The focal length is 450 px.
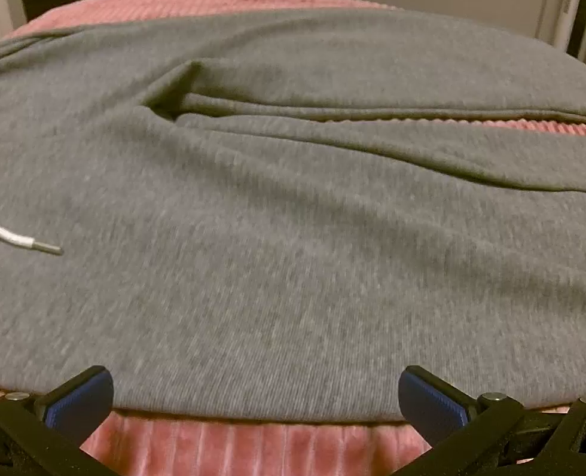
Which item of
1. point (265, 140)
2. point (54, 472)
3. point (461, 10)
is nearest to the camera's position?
point (54, 472)

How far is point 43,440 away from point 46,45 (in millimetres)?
461

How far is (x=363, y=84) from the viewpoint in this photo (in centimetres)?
38.2

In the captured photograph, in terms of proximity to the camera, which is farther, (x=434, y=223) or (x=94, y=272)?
(x=434, y=223)

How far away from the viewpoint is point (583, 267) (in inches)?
9.79

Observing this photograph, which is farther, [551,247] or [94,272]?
[551,247]

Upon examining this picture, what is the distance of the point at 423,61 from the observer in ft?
1.436

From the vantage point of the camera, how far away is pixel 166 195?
0.271 m

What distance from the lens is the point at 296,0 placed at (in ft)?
1.935

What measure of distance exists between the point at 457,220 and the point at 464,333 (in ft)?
0.285

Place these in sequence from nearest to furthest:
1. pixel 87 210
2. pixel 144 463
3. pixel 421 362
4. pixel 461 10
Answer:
pixel 144 463
pixel 421 362
pixel 87 210
pixel 461 10

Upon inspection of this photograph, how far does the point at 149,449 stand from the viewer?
0.166 metres

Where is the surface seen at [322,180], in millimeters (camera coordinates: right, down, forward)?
(19, -38, 293)

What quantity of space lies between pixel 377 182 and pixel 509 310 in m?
0.121

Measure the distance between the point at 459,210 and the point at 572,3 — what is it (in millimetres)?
1556

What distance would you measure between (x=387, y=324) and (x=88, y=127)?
0.838 ft

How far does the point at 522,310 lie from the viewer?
0.227 meters

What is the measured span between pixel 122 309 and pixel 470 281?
0.189m

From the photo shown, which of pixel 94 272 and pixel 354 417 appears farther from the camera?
pixel 94 272

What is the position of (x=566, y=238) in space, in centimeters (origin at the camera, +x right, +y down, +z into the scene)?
(18.7, -0.2, 26.2)

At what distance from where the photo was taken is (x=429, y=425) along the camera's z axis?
0.363 feet

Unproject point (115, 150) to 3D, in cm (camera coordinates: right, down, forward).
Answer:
(-12.5, -6.3, 29.3)

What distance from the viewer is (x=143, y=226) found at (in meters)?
0.243
